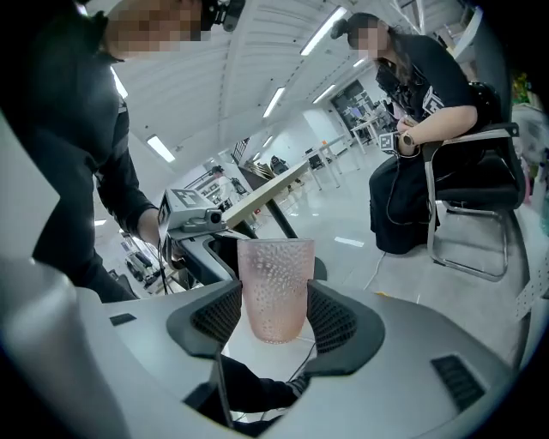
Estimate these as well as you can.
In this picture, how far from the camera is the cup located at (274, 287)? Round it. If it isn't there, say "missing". about 10 cm
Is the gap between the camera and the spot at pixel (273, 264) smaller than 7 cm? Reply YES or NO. NO
